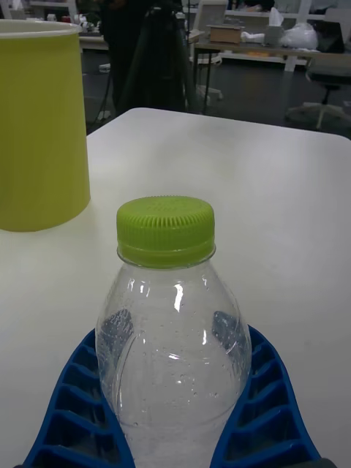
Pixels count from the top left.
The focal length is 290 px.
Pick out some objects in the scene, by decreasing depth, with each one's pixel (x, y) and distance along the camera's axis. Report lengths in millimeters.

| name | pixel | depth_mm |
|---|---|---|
| office chair | [209, 12] | 2838 |
| office chair | [332, 74] | 2561 |
| tissue box | [230, 34] | 2314 |
| tissue box | [273, 34] | 2290 |
| wooden desk | [203, 46] | 2276 |
| black laptop | [329, 34] | 2171 |
| white plastic bag | [304, 36] | 2162 |
| black tripod | [159, 68] | 1245 |
| yellow-green bucket | [44, 178] | 359 |

